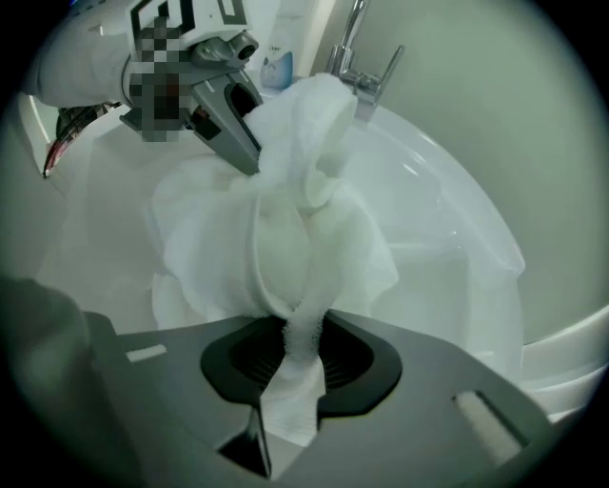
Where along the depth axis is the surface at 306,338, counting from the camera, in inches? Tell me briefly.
From the lens, the surface at 306,338 is about 3.5 in away.
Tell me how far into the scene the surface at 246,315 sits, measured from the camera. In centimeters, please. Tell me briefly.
The camera is separated from the surface at 246,315 by 8.8 cm.
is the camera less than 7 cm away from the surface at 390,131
No
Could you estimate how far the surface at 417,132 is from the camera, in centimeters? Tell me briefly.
In this image, the depth of the surface at 417,132 is roughly 16.3 cm.
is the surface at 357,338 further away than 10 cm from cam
No
